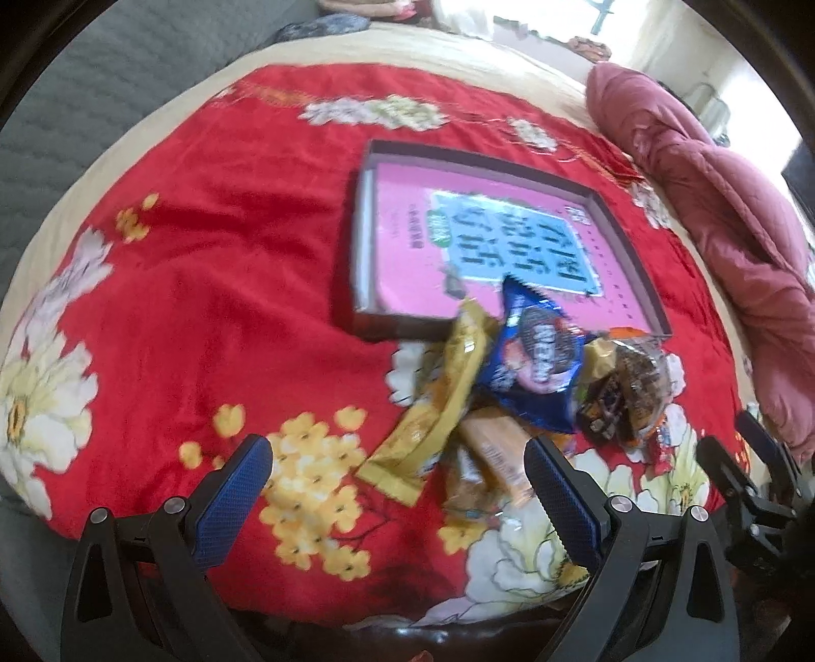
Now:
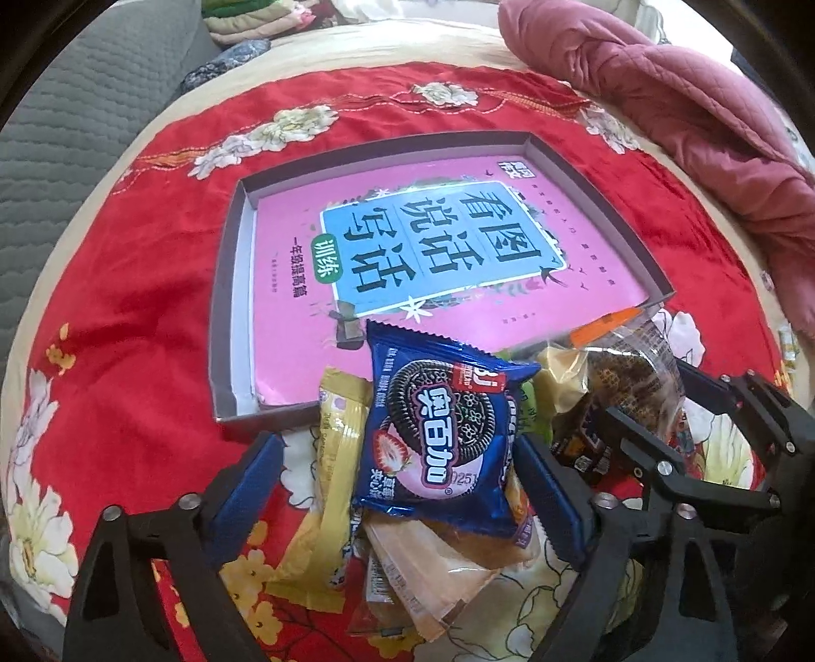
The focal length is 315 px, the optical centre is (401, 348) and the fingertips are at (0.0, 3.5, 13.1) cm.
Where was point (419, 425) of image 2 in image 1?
[533, 344]
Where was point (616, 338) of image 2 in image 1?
[634, 342]
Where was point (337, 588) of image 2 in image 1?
[423, 477]
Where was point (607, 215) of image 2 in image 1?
[637, 271]
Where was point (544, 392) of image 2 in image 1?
[588, 361]
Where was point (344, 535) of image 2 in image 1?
[453, 422]
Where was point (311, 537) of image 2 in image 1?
[429, 418]
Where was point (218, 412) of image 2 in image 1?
[361, 305]
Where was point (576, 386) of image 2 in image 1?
[609, 362]
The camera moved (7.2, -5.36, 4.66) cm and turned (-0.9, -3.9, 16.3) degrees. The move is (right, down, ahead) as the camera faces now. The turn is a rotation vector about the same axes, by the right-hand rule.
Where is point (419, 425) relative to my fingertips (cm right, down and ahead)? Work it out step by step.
Same point in image 1: (533, 344)
Lens distortion: too large to triangulate
Estimated depth ≈ 10.8 cm
Right of the camera = (x - centre x) * depth / focal length = (419 - 401) * 10.8 / 315 = 0.6 cm
Down from the camera = (y - centre y) * depth / focal length = (425 - 348) * 10.8 / 315 = 2.6 cm
From the fingertips = (right, down, depth) - fingertips = (0.6, 2.6, 10.8) - (0.0, 3.5, 13.1) = (0.6, -0.9, -2.3) cm
If I closed now, would that point be between the fingertips? maybe
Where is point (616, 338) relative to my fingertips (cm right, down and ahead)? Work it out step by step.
Same point in image 1: (634, 342)
Lens distortion: too large to triangulate
Estimated depth ≈ 12.7 cm
Right of the camera ≈ 10.5 cm
Down from the camera ≈ -0.5 cm
From the fingertips = (right, down, depth) - fingertips = (10.5, -0.5, 12.7) - (0.0, 3.5, 13.1) = (10.5, -4.0, -0.4) cm
If I closed now, would that point be between the fingertips? no
